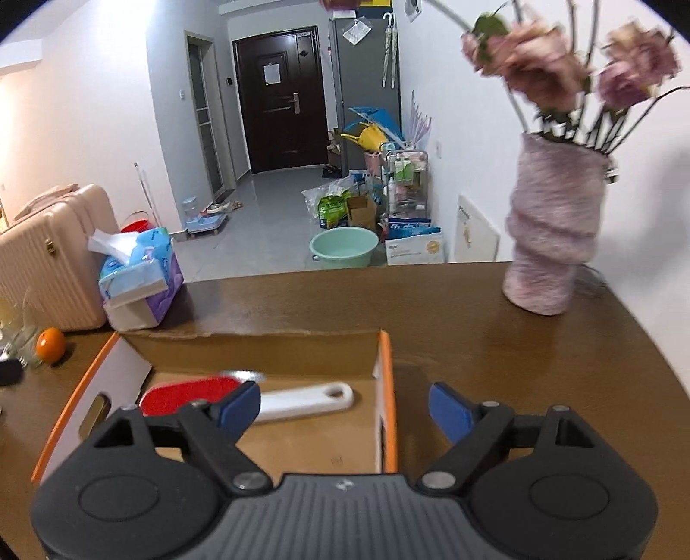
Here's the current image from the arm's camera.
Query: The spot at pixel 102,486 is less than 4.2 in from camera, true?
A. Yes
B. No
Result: A
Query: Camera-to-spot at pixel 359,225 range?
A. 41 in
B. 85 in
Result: B
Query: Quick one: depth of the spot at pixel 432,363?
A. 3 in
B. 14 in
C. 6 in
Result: B
